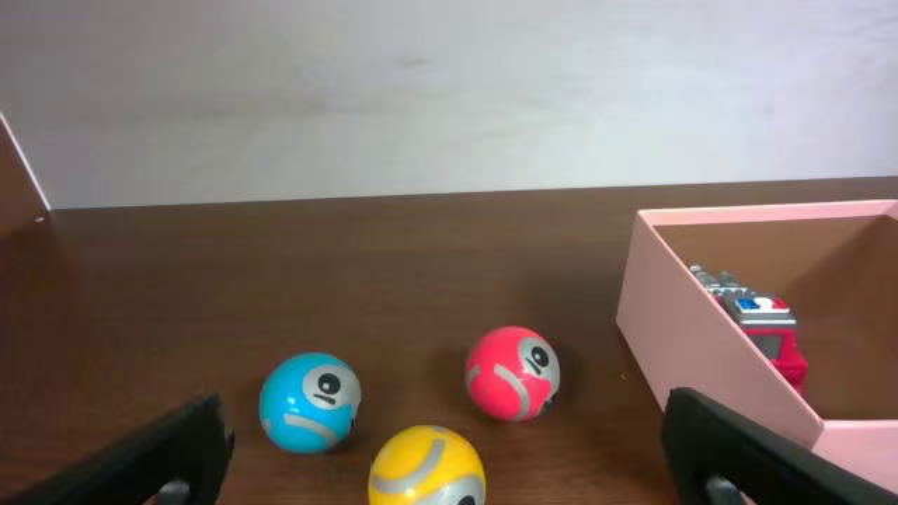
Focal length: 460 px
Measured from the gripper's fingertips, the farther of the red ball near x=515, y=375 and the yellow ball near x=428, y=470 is the red ball.
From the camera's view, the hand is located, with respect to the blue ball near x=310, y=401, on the right.
